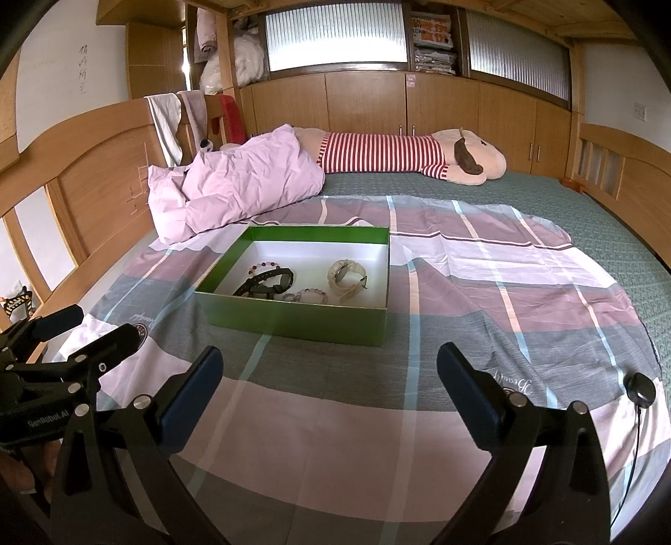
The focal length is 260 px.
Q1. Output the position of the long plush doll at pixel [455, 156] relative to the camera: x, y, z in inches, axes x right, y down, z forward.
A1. (19.1, -18.1, 33.7)

